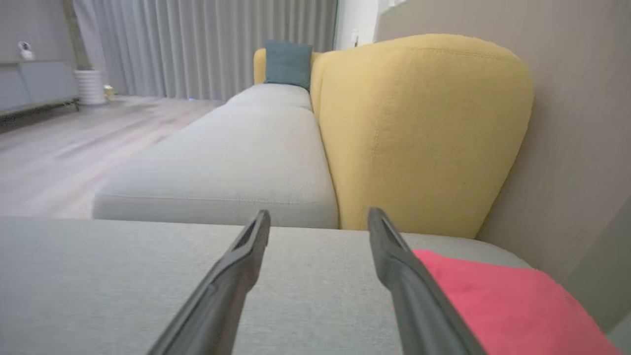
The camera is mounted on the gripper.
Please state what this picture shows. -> The picture shows a robot gripper above a grey sofa with a yellow backrest in a living space.
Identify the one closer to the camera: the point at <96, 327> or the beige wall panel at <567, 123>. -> point at <96, 327>
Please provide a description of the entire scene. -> A sofa with light grey seating and a yellow backrest stretches away from the camera, with a teal cushion at its far end and a red fabric item in the near right corner. Two dark gripper fingers extend into view from the bottom. In the background there are grey curtains, a pale wood-look floor and a low grey cabinet on the left, while a beige wall stands on the right.
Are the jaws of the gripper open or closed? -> They are open.
